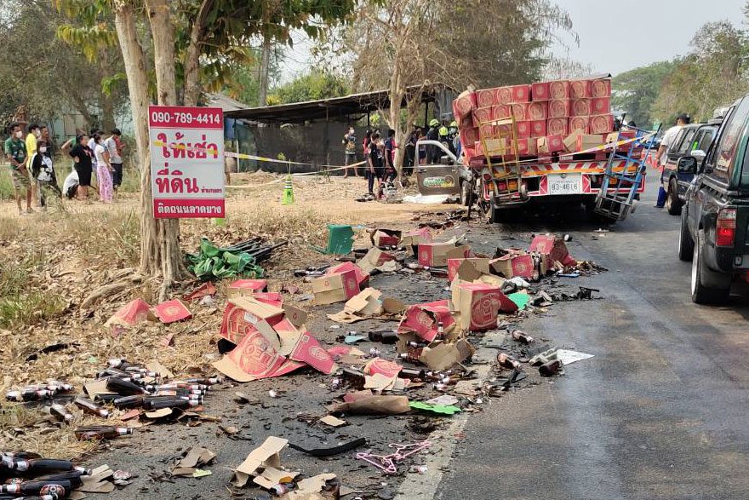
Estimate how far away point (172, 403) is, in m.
5.293
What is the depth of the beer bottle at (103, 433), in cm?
482.4
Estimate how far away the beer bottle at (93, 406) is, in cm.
525.0
